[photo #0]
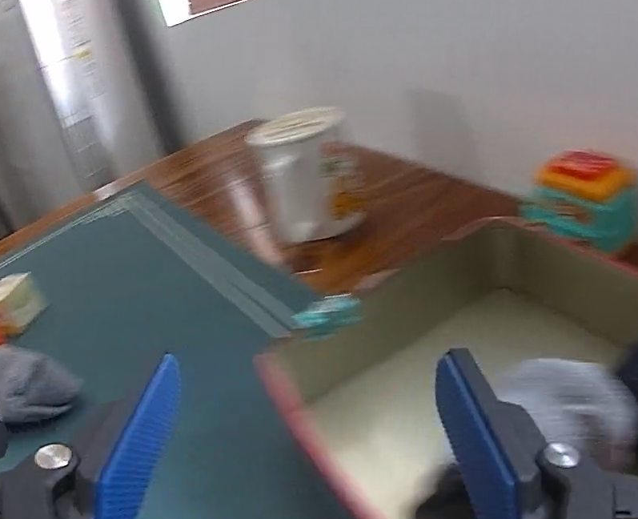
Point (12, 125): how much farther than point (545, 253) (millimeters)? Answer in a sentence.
Point (12, 125) sits 1057 millimetres further back.

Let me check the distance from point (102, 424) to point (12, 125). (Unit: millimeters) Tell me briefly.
1639 millimetres

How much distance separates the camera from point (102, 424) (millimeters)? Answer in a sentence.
Point (102, 424) sits about 85 millimetres away.

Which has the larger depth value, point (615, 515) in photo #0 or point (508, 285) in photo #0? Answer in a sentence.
Point (508, 285) in photo #0 is the farther one.

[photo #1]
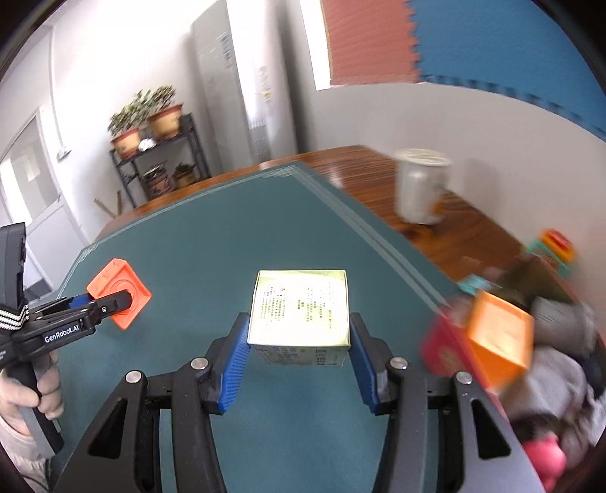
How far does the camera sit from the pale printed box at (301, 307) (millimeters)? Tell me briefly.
About 111 millimetres.

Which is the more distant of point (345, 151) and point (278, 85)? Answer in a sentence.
I think point (278, 85).

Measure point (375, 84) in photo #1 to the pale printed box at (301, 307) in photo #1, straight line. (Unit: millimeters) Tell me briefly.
Straight line: 696 millimetres.

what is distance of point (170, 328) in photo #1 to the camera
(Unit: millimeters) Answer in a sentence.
It's roughly 243 millimetres from the lens.

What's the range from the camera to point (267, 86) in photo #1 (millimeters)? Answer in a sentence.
I'd estimate 1029 millimetres.

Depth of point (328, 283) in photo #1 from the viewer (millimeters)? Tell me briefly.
Looks like 118 millimetres.

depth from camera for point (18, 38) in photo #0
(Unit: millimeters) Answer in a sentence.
I'd say 1106 millimetres.

